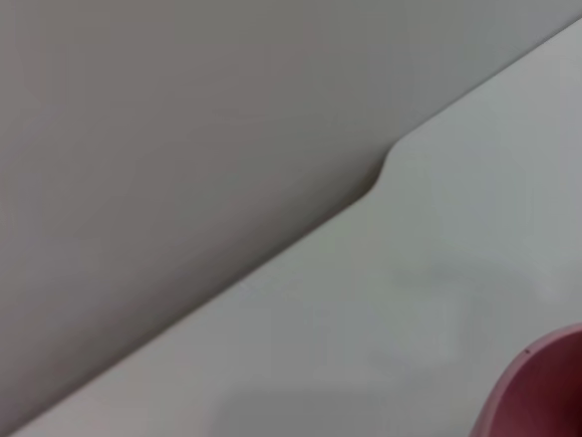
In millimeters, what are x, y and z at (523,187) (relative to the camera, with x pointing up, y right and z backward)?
(20, 150, -396)

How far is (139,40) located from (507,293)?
0.236 m

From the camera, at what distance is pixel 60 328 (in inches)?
13.43

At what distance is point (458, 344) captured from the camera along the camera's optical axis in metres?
0.330

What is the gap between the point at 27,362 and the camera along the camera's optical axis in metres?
0.341

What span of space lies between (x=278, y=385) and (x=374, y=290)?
7.9cm

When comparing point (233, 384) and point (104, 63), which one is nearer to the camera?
point (104, 63)

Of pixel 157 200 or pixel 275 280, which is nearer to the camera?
pixel 157 200

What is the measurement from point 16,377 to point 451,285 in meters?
0.249

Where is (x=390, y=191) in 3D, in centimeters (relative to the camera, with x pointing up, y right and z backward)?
(1.8, 6.7, -40.9)

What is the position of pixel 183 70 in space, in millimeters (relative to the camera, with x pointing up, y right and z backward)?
(70, -51, -290)

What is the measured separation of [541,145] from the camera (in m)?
0.418

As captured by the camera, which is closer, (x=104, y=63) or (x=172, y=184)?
(x=104, y=63)

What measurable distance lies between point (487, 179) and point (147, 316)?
237mm

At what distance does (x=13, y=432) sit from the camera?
365mm

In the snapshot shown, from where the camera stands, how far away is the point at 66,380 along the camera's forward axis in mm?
369

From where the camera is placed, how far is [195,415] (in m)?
0.324

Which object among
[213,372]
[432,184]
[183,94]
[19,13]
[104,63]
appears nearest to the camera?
[19,13]

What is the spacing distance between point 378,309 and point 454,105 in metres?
0.186

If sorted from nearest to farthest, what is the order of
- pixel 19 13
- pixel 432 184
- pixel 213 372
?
pixel 19 13 → pixel 213 372 → pixel 432 184

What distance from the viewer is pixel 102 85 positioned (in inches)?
10.59

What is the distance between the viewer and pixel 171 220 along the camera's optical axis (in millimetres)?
345

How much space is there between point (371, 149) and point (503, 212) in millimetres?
98
